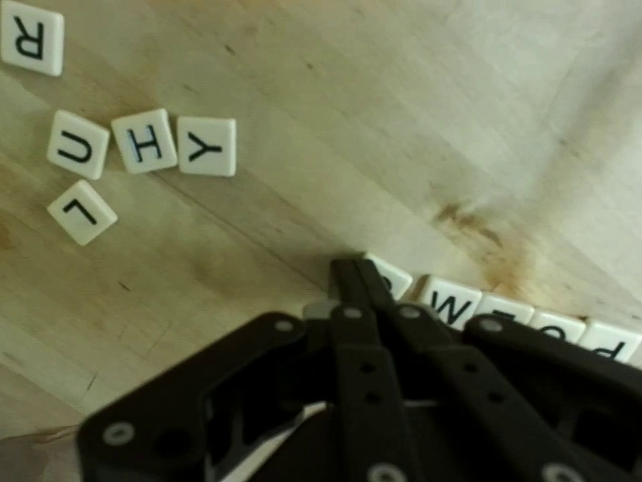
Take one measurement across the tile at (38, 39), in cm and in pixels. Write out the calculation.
Physical size ≈ 1.9 cm
Endpoints: (0, 30), (63, 46)
Size in pixels = sqrt((63 - 0)^2 + (46 - 30)^2) = 65 px
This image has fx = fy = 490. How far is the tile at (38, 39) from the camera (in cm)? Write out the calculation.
Depth = focal length * physical size / size in pixels = 490 * 1.9 / 65 = 14.3 cm
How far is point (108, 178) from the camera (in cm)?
17.3
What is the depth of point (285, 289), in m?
0.182
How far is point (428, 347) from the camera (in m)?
0.107
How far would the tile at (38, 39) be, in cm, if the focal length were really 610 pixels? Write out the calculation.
Depth = focal length * physical size / size in pixels = 610 * 1.9 / 65 = 17.8 cm
